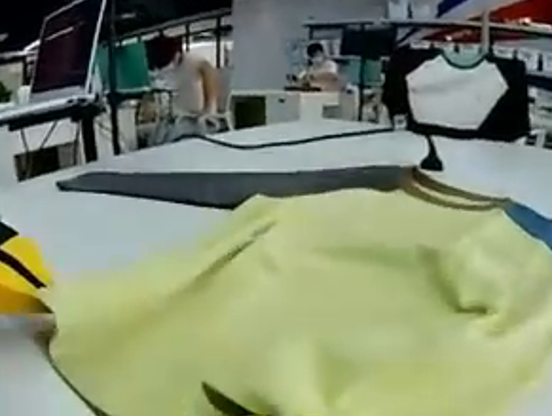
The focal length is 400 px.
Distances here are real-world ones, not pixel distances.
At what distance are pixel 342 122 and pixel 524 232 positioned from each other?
36.24 inches

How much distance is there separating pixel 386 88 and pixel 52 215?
107.7 centimetres

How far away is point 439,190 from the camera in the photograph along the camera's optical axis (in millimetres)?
445

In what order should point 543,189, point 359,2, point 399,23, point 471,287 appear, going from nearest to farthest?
1. point 471,287
2. point 543,189
3. point 399,23
4. point 359,2

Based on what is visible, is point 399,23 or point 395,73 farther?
point 399,23

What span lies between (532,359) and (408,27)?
5729 millimetres

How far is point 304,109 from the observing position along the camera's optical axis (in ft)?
12.073

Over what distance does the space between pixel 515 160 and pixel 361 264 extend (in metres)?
0.622

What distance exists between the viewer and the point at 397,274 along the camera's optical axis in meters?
0.251

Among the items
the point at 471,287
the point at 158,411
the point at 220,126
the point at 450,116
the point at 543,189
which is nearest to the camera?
the point at 158,411

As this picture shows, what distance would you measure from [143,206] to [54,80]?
656 mm

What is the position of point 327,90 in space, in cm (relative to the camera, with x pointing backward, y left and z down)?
(-443.1, -57.7, -135.4)

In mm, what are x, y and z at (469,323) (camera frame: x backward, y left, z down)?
(-189, -103, 61)

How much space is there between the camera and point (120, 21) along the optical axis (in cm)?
187.2

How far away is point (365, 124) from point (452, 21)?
4552mm

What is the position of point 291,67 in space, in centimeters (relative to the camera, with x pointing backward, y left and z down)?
(-632.7, -23.8, -232.2)

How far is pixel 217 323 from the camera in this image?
20.0cm

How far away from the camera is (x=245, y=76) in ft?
22.349

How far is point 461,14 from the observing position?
4.545 metres

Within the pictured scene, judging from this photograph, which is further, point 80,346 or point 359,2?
point 359,2

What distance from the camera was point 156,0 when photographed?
6.690 ft

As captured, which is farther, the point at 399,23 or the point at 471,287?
the point at 399,23

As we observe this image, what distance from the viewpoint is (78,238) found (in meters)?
0.337
